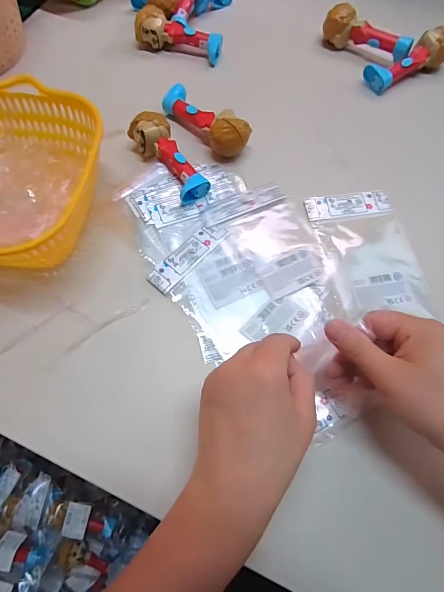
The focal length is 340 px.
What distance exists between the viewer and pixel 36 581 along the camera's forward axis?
550 millimetres

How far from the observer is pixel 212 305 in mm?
340

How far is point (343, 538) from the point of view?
26.7 cm

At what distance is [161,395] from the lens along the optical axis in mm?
306

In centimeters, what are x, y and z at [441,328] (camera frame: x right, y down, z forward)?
(15.6, 2.3, 24.8)

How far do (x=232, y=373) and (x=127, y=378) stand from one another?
13.6 cm

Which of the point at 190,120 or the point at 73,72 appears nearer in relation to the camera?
the point at 190,120

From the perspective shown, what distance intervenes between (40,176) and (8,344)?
18.0 centimetres

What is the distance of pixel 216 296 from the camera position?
0.343 metres

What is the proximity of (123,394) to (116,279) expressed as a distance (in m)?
0.117

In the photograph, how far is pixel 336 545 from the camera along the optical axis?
265mm

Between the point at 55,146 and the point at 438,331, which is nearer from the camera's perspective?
the point at 438,331

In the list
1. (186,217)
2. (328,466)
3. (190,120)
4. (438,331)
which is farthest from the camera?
(190,120)

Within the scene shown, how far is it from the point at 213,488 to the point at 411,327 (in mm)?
177

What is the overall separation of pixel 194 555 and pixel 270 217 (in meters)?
0.310

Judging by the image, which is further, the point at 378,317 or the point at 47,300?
the point at 47,300

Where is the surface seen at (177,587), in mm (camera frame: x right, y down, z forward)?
(-27, 176, 201)

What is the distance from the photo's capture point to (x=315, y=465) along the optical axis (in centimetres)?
29.0

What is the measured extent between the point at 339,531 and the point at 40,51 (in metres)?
0.698

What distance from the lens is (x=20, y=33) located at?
46.5cm

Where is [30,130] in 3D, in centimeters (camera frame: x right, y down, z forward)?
(-21.7, -18.7, 37.9)

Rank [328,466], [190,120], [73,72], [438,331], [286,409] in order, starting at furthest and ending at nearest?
[73,72] → [190,120] → [328,466] → [438,331] → [286,409]

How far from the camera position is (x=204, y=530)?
0.200 metres
